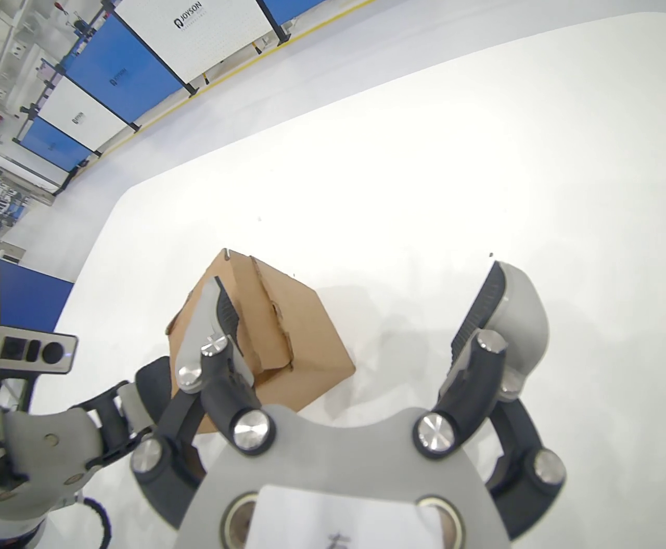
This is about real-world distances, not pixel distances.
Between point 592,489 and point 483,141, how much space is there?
25.2 cm

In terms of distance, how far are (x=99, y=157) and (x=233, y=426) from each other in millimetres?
6185

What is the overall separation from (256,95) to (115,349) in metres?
2.638

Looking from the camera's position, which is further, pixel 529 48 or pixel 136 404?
pixel 529 48

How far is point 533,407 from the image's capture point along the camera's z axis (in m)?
0.138

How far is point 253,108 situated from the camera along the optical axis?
2.183 m

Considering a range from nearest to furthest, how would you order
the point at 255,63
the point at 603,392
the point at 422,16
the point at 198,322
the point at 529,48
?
the point at 198,322 < the point at 603,392 < the point at 529,48 < the point at 422,16 < the point at 255,63

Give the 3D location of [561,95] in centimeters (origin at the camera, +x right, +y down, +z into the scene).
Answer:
(19.3, -15.1, 21.0)

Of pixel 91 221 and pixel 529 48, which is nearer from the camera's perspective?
pixel 529 48

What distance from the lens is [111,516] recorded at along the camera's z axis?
22.4 centimetres

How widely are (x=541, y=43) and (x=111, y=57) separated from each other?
4.691m

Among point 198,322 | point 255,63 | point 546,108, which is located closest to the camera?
point 198,322

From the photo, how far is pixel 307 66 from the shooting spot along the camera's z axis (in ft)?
6.837

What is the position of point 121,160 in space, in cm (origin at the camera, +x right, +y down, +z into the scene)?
(-321.2, -152.3, 339.4)

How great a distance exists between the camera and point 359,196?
0.845 feet

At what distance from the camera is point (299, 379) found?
137 millimetres

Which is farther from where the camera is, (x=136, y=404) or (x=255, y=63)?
(x=255, y=63)

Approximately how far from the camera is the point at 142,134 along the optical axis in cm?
347.6

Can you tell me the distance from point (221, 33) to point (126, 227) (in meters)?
3.421

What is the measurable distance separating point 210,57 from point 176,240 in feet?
12.512

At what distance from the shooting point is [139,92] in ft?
10.653

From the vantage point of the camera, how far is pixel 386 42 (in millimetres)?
1720

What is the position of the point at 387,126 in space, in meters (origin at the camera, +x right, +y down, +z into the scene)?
(0.053, -0.160, 0.285)
